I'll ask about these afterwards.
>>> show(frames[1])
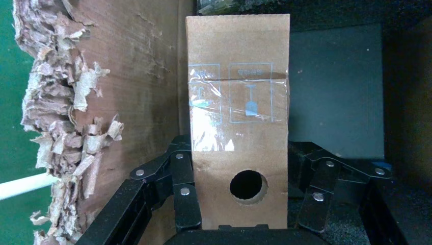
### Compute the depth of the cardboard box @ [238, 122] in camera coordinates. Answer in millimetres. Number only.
128

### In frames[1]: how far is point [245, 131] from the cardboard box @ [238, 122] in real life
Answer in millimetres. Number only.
6

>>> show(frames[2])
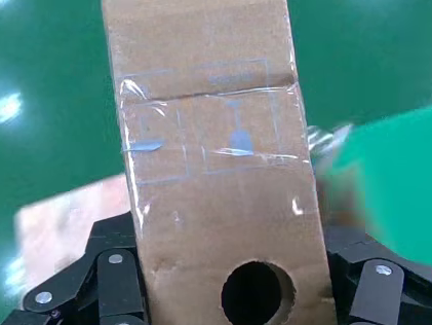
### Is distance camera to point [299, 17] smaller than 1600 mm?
Yes

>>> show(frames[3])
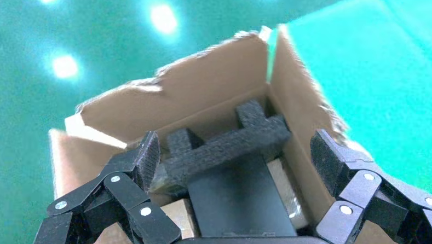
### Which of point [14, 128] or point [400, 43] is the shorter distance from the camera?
point [400, 43]

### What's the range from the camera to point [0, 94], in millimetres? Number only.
504

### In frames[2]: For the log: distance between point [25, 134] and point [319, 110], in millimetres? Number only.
462

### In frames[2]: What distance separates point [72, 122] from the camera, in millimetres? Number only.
709

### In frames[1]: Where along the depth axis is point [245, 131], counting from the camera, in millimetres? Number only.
129

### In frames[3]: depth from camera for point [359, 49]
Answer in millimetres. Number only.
418

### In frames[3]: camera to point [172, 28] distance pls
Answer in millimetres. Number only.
479

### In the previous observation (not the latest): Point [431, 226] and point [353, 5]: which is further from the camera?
point [353, 5]

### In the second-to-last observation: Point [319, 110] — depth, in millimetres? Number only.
643

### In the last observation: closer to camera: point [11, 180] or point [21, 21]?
point [11, 180]

